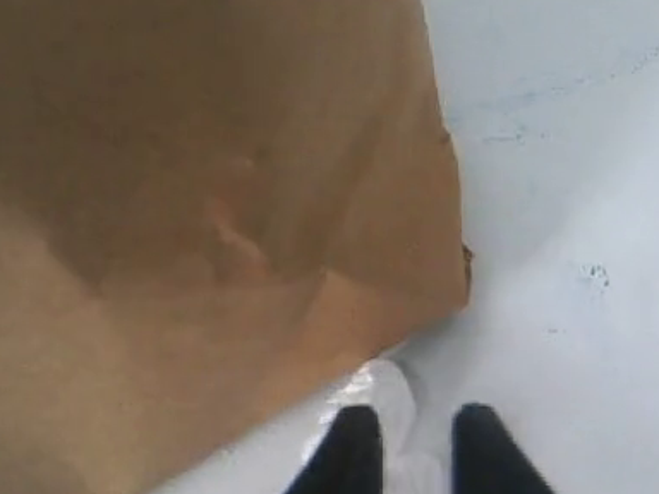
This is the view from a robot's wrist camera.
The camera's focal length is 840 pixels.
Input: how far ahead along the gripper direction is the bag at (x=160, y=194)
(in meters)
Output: 0.009 meters
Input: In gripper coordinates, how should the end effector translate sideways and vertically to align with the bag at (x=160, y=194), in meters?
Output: left 0.035 meters, up 0.038 meters
